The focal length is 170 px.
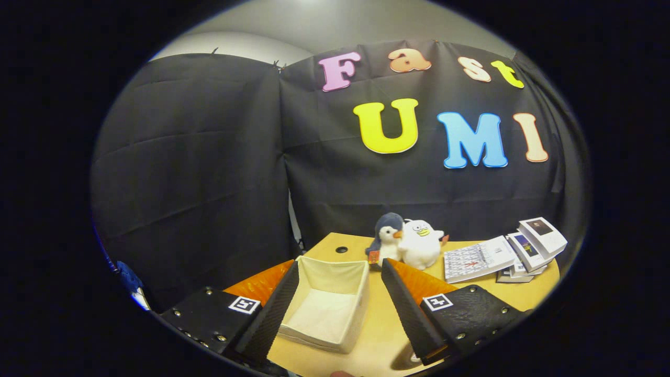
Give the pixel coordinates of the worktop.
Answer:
(389, 335)

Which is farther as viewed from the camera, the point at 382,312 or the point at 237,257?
the point at 237,257

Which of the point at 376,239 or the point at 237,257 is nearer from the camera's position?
the point at 376,239

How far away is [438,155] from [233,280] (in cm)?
116.9

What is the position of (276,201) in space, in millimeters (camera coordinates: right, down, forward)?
(-330, 67, 837)

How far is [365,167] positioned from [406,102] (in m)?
0.400

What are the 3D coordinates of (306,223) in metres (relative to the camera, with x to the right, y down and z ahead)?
(-0.193, 0.220, 0.949)

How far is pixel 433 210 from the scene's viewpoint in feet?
2.225

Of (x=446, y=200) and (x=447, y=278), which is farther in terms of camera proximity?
(x=446, y=200)

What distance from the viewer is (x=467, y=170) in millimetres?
578

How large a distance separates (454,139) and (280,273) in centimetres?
77.9

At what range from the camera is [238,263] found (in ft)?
2.082

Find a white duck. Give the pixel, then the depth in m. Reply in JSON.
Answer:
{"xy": [419, 244], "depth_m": 0.457}

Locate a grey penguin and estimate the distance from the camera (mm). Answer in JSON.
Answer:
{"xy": [388, 239], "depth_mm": 469}

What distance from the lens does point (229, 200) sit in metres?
0.615

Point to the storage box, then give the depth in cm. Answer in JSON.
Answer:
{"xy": [327, 306], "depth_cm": 37.1}

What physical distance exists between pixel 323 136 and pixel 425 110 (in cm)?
50.0

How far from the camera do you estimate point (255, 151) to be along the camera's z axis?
2.307 ft

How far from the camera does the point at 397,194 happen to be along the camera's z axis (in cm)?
72.8

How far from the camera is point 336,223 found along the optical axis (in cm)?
87.5

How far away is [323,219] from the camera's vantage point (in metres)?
0.899
